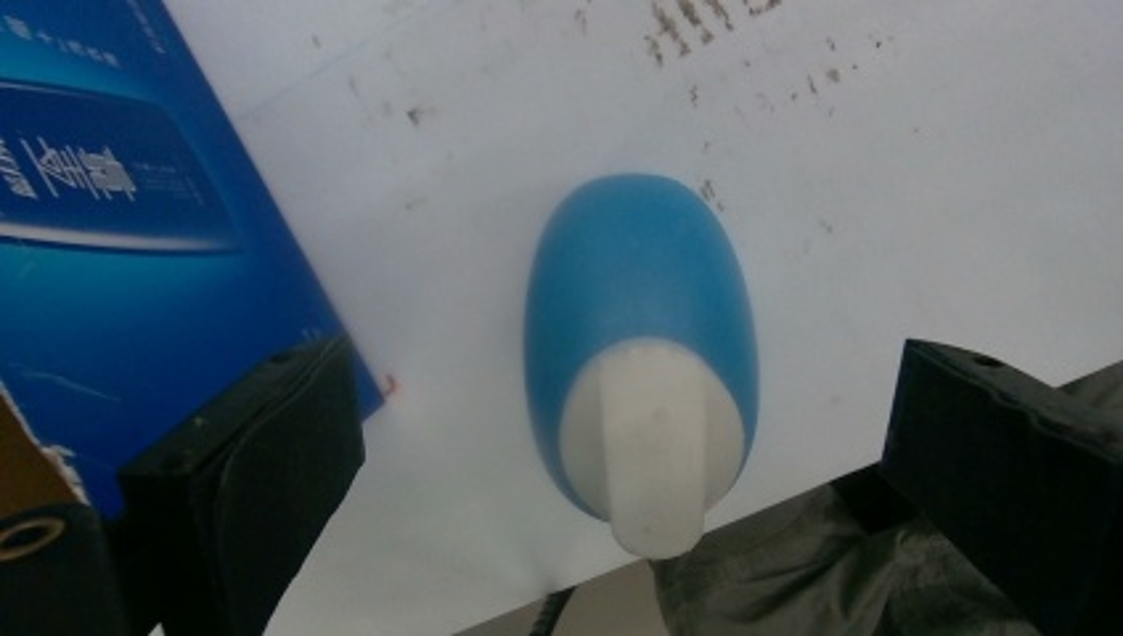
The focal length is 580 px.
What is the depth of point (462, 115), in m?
0.274
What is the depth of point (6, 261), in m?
0.148
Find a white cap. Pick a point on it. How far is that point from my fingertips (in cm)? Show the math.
Where the fingertips would meet: at (610, 356), depth: about 11.4 cm
White cap: at (647, 449), depth: about 9.3 cm
Ahead = object depth - fingertip depth = 9.3 - 11.4 = -2.1 cm
Right of the fingertips: about 0.4 cm
Down from the fingertips: about 1.4 cm
Distance = sqrt(ahead^2 + right^2 + down^2) = sqrt((-2.1)^2 + 0.4^2 + 1.4^2) = 2.6 cm
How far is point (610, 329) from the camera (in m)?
0.105
